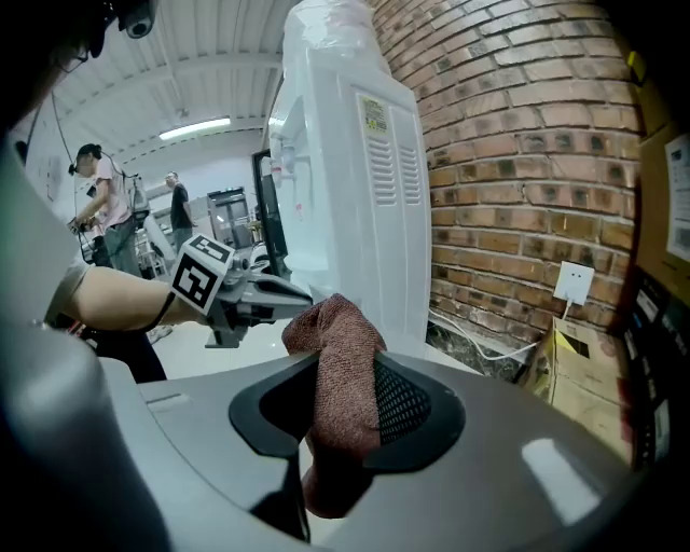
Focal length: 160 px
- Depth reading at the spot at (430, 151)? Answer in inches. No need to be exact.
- 16 in from the camera.
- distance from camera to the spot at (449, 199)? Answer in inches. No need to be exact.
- The spot at (449, 199) sits about 16 in away.
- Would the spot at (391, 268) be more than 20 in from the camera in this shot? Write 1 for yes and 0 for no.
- 0
